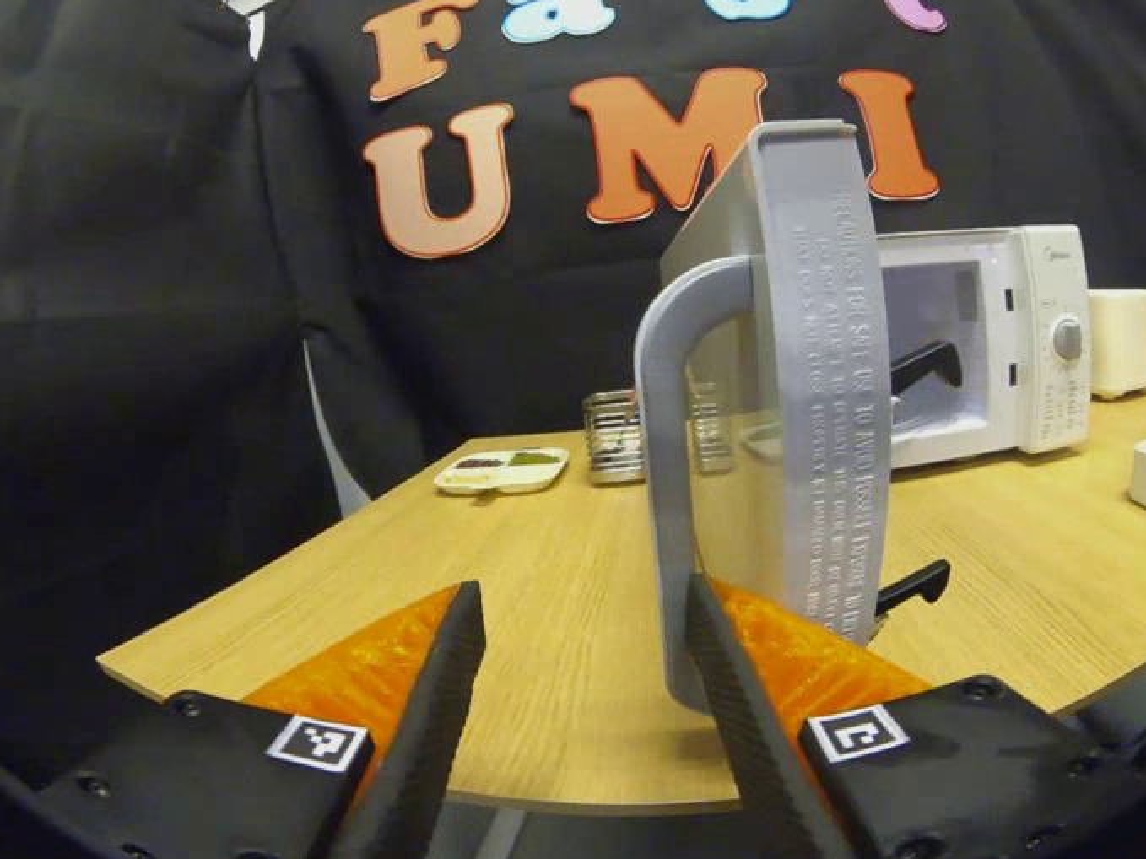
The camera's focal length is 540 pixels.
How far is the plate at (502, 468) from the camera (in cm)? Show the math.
Physical span ≈ 17.2 cm
Opposite edges: (434, 478), (567, 468)
Span in pixels = √((567 − 434)² + (478 − 468)²) = 133 px
Distance = focal length × physical span ÷ span in pixels = 540 × 17.2 ÷ 133 = 69.8 cm
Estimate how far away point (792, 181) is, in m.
0.115
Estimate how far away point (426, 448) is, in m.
1.198
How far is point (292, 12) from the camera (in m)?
1.019
